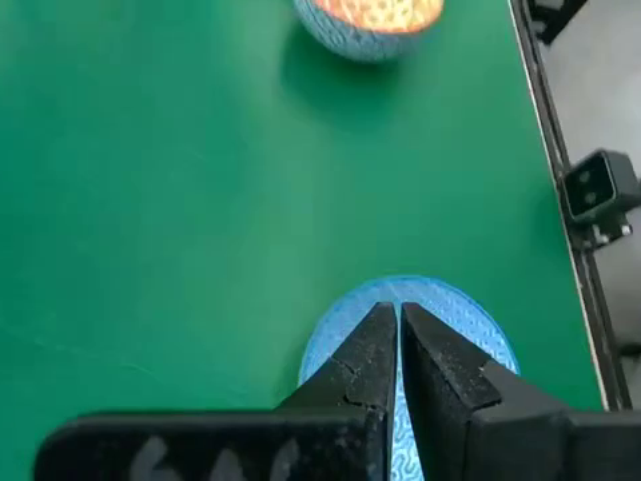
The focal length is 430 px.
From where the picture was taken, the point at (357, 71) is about 358 millimeters away.
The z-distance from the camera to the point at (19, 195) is 273 millimeters.
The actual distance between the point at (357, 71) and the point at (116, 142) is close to 191 millimeters.
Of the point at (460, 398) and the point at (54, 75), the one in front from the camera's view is the point at (460, 398).
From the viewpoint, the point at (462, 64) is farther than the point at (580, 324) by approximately 74 millimeters.
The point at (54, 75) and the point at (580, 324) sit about 414 millimeters from each other.
